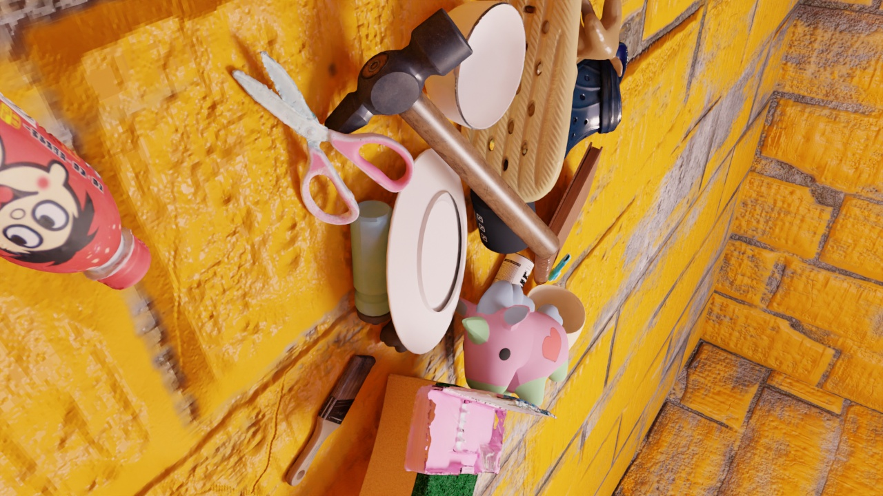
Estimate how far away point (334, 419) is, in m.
0.646
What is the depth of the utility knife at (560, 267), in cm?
99.6
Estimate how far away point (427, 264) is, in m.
0.636
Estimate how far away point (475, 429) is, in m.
0.636
